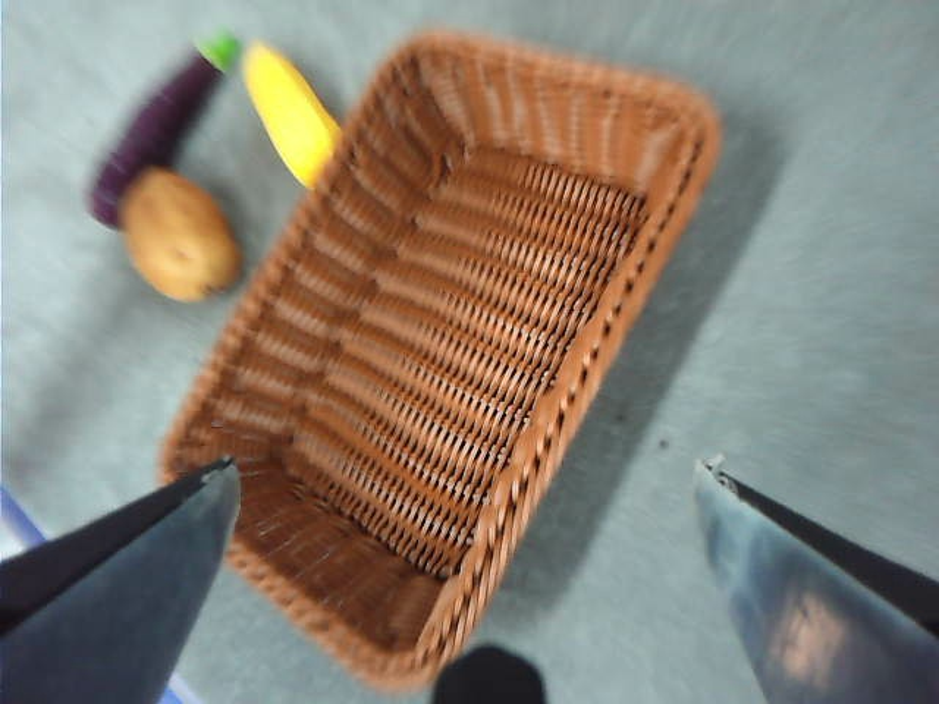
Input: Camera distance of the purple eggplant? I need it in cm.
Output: The purple eggplant lies at roughly 46.6 centimeters from the camera.
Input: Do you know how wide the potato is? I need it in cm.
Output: Edge to edge, the potato spans 6.0 centimeters.
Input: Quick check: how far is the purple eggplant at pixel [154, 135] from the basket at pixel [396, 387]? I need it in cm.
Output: The estimated distance from the basket at pixel [396, 387] to the purple eggplant at pixel [154, 135] is 27.1 centimeters.
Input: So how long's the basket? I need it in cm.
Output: From one end to the other, the basket is roughly 27.4 centimeters.
